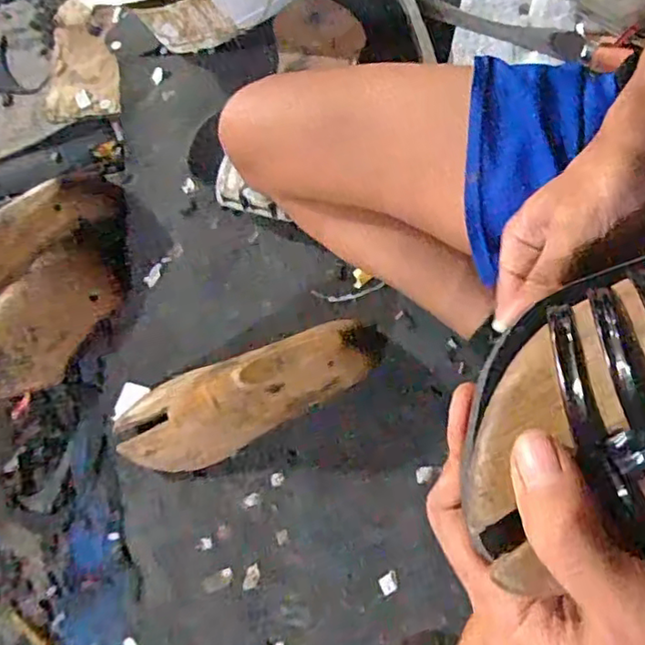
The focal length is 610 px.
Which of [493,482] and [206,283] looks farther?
[206,283]

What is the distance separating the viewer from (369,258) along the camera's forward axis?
0.500 metres

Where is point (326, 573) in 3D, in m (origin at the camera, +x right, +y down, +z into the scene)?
(0.014, 0.192, 0.563)

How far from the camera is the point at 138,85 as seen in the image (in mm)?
669

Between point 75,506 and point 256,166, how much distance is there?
0.338 metres

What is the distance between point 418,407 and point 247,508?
0.163 m

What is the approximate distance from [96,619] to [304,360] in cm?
27.4

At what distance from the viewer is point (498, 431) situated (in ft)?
0.699

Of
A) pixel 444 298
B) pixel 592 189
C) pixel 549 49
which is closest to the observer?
pixel 592 189

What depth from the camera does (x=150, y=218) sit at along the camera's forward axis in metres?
0.622

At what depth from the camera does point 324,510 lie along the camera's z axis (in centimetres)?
57.2

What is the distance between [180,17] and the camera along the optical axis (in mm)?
602

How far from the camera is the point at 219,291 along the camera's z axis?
63.5cm

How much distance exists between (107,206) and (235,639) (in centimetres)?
37.9

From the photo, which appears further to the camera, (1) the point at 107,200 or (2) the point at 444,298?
(1) the point at 107,200

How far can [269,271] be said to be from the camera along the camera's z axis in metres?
0.621

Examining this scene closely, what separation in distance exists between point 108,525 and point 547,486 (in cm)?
50.2

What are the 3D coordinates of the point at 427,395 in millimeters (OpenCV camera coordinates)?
(97, 59, 552)

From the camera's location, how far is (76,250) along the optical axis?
618 mm

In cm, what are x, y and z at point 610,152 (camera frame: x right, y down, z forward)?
(13.7, -7.9, 26.0)

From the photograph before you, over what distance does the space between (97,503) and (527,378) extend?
1.627 ft

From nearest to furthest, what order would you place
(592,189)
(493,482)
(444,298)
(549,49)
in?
(493,482)
(592,189)
(444,298)
(549,49)
